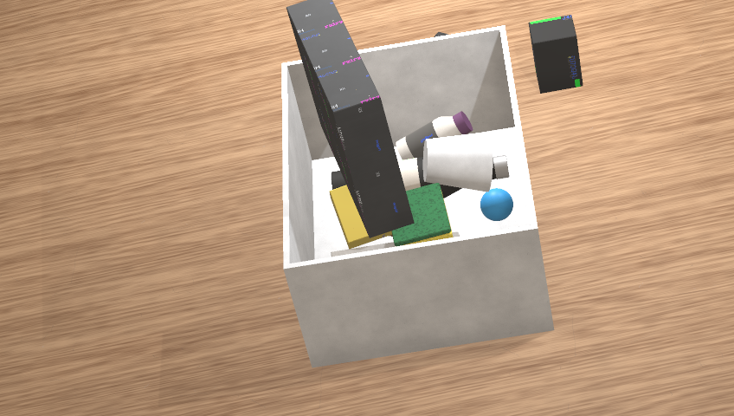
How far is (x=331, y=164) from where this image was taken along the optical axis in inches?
100.61

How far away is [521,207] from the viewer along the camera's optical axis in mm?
2420

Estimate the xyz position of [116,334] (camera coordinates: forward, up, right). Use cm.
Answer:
(238.3, -16.3, -32.2)

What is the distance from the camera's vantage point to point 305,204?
2.418 m

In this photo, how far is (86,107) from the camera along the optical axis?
108.69 inches

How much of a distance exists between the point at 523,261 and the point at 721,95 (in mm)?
505

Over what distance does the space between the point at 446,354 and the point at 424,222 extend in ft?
0.533

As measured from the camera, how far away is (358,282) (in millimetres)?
2185

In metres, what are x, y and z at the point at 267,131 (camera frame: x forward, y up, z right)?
(2.640, 0.109, -0.142)

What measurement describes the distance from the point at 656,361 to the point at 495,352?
19.5cm

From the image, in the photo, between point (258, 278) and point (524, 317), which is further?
point (258, 278)

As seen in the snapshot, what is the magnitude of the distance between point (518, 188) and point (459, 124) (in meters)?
0.116

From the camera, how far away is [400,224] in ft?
7.355

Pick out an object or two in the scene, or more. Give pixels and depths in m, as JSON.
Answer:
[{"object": "ball", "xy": [496, 204], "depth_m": 2.380}, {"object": "box", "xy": [556, 54], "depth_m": 2.548}]

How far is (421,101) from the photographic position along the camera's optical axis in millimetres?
2509

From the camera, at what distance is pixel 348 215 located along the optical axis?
2.368 metres
